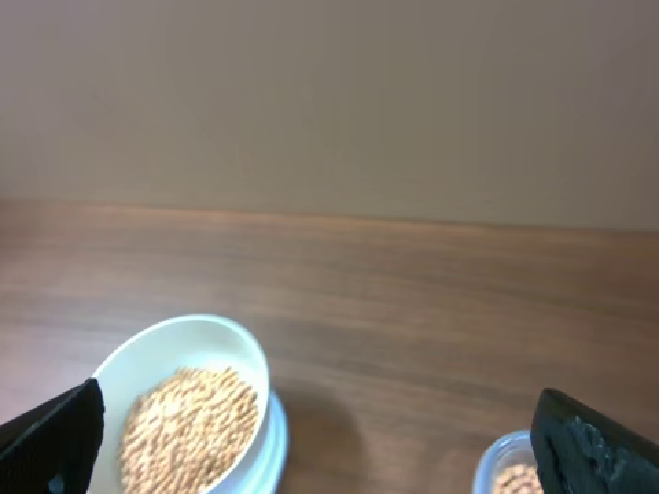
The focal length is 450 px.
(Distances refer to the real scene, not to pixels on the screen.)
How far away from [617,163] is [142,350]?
0.514m

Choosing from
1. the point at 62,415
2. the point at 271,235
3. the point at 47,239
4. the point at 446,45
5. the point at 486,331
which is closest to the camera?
the point at 62,415

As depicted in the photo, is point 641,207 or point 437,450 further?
point 641,207

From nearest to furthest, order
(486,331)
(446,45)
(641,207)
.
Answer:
(446,45) < (486,331) < (641,207)

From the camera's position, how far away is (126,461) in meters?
0.373

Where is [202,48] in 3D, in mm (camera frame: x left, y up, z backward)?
(141, 221, -490)

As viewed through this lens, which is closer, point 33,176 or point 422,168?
point 422,168

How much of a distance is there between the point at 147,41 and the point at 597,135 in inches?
19.52

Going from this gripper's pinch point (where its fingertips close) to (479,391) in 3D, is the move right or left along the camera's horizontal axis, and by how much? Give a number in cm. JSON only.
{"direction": "right", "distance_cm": 14.5}

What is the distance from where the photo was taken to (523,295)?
19.30 inches

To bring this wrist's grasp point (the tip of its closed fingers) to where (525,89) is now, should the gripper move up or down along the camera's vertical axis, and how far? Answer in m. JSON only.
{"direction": "up", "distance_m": 0.188}

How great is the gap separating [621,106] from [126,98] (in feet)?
1.851

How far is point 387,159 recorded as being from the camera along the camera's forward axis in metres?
0.541

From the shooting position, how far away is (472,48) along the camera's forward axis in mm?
419

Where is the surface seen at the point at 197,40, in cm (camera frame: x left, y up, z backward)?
(14.6, 22.7, -48.3)

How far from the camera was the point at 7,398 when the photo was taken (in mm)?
511

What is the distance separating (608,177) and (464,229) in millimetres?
166

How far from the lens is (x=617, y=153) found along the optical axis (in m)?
0.460

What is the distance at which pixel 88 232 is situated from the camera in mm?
712

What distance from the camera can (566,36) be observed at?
1.283ft

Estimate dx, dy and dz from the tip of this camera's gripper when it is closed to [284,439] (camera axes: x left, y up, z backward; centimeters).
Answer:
(3.8, -14.1, -30.9)

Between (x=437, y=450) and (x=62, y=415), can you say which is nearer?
(x=62, y=415)

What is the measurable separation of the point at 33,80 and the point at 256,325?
45.4 cm

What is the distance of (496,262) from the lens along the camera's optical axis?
52.8 cm

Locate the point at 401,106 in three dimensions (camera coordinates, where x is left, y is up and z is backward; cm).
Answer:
(-7.8, 15.2, -48.2)

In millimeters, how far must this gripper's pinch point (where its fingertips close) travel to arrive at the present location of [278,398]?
360

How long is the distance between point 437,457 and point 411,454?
0.074ft
